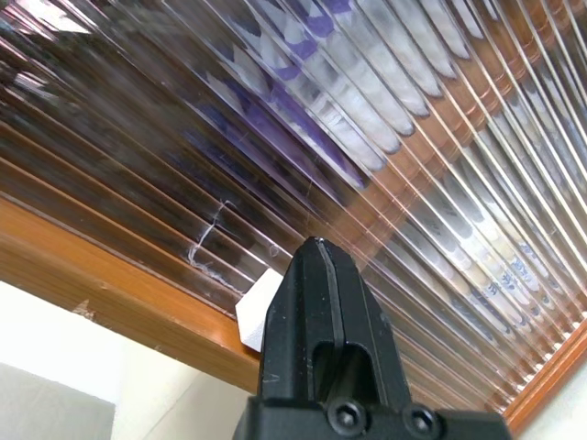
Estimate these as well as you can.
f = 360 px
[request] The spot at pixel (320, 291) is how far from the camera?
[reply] 3 in
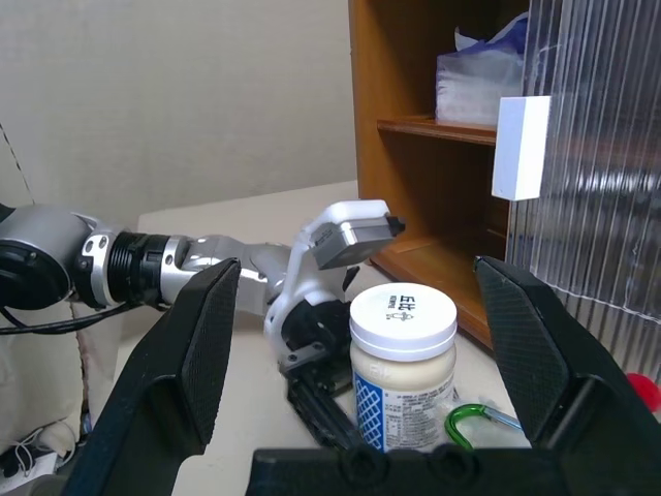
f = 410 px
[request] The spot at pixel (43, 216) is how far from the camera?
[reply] 11 in
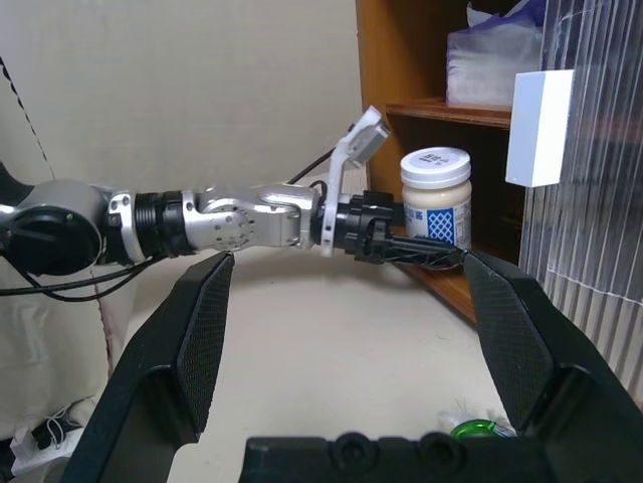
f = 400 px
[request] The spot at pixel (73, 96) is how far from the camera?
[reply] 32 in
